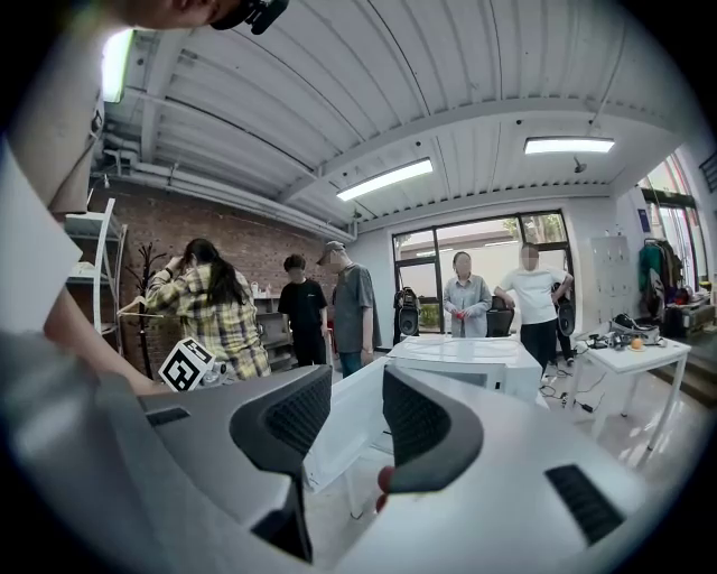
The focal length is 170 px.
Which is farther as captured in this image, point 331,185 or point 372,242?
point 372,242

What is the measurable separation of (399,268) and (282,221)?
2.56 m

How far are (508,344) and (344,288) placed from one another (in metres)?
0.99

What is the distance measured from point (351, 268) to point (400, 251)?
276.6cm

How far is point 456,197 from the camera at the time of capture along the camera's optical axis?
106.96 inches

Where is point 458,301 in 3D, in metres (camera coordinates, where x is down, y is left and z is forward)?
(0.166, -0.979, 1.527)

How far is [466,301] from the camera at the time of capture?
4.823 feet

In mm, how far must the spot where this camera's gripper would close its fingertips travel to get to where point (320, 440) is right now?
328

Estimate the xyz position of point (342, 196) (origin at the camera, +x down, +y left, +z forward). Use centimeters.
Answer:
(-114.7, 22.7, 206.7)

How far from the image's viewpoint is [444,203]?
2.86 meters

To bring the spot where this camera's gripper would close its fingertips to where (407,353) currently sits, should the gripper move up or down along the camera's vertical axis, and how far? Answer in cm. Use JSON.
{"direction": "down", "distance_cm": 18.1}

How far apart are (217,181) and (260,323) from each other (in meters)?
2.19

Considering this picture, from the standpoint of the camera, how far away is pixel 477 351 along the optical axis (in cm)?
45.0

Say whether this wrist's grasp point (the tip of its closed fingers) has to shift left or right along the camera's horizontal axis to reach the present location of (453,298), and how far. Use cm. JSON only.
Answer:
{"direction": "right", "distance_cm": 95.4}

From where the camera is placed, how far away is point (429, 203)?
2979 millimetres

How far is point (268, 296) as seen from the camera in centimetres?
228.9

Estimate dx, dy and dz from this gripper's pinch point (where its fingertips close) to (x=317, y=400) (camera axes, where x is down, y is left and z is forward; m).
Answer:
(0.015, 0.018, -0.021)

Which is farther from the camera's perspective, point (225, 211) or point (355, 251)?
point (355, 251)

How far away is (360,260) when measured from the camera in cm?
401.9

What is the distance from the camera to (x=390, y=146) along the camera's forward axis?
1.44m

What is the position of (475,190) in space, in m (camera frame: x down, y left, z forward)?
(-1.647, -2.027, 2.392)

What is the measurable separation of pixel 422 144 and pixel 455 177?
92.9 centimetres

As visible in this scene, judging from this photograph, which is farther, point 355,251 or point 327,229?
point 355,251

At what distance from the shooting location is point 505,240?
2577 mm

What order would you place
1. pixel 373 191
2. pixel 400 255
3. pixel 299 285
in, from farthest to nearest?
pixel 400 255 > pixel 373 191 > pixel 299 285

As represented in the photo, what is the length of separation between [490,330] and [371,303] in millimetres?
1657

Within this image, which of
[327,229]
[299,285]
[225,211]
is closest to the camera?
[299,285]
